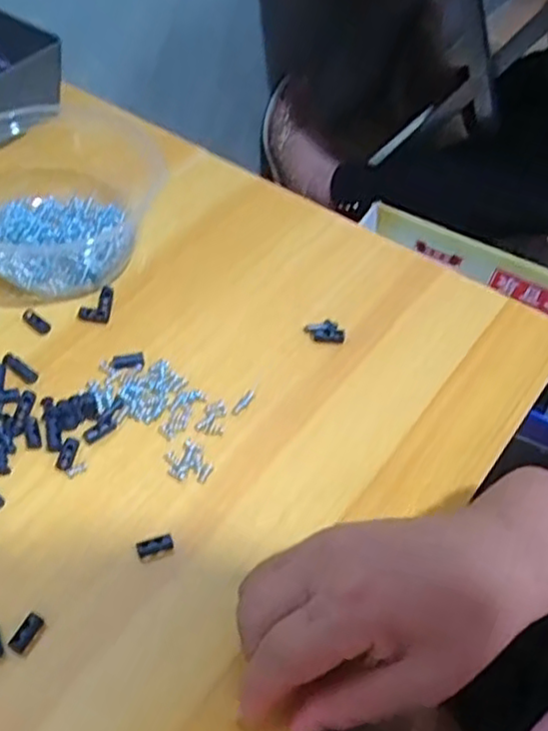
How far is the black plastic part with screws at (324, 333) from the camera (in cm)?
41.4
